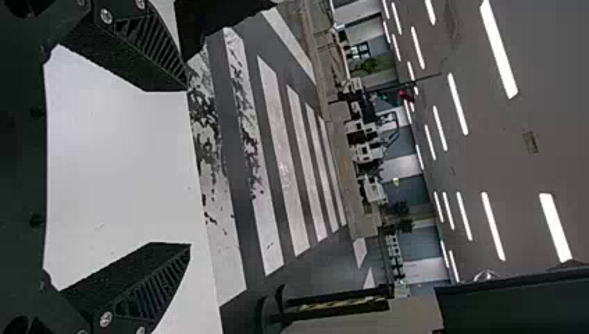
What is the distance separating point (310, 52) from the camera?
6840mm

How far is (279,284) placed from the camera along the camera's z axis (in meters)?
2.587

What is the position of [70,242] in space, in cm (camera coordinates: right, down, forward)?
(-25.8, 8.7, 33.7)

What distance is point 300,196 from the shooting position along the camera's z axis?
3740 millimetres

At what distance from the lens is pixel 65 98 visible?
14.69 inches

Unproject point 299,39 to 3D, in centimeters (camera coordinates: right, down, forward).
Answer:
(0.2, -254.5, 608.5)

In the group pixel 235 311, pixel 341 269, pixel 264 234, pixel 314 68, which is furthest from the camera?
pixel 314 68

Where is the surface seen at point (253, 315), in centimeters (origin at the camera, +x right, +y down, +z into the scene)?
(-31.8, 103.8, 208.5)

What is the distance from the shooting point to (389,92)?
639.3cm

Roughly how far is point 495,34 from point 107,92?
14.390ft

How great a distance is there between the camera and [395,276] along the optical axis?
1388.9 cm

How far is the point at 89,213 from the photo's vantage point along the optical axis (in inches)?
14.38

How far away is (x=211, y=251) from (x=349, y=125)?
7.925m

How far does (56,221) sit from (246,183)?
2.119 meters

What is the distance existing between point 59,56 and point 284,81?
3988 mm

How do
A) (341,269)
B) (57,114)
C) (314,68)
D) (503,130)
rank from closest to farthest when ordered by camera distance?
(57,114), (503,130), (341,269), (314,68)

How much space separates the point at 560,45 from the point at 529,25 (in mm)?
517

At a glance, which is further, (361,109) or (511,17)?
(361,109)

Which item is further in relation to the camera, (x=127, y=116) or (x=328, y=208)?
(x=328, y=208)

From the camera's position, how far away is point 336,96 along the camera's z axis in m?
7.079

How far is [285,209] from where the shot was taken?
10.350 ft

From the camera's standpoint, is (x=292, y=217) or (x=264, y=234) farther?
(x=292, y=217)

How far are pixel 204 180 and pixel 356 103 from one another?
7968 millimetres
